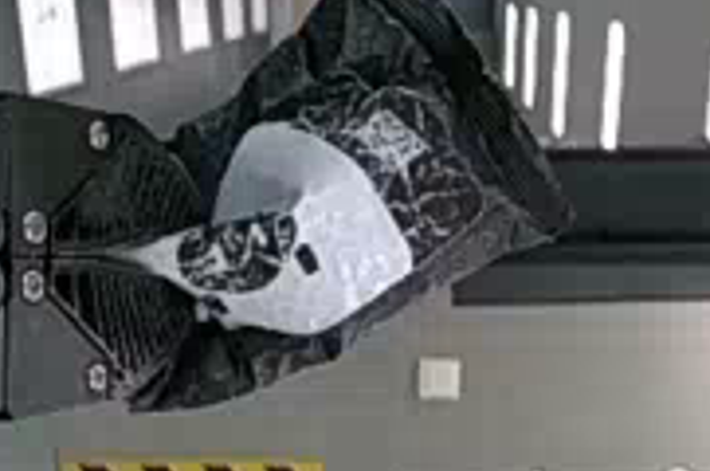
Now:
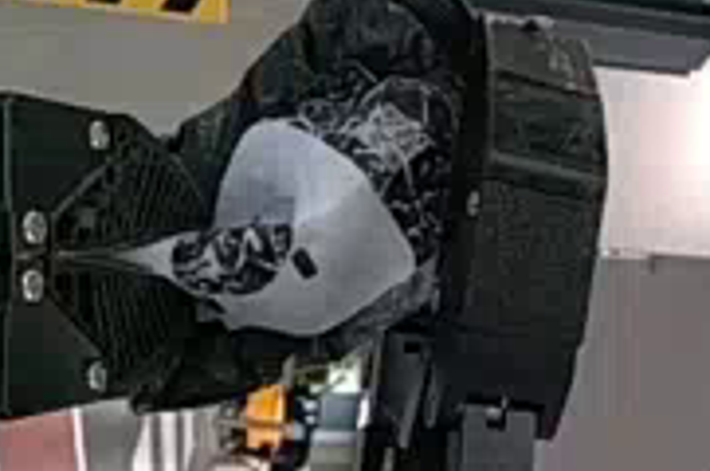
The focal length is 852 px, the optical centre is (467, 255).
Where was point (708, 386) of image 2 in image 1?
out of view
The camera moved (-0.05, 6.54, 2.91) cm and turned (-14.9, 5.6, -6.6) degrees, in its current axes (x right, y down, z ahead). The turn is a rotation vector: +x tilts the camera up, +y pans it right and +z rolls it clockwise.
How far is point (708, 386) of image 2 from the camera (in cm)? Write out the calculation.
Match in image 1: out of view, so can't triangulate
Depth by eye ~ 339.0 cm
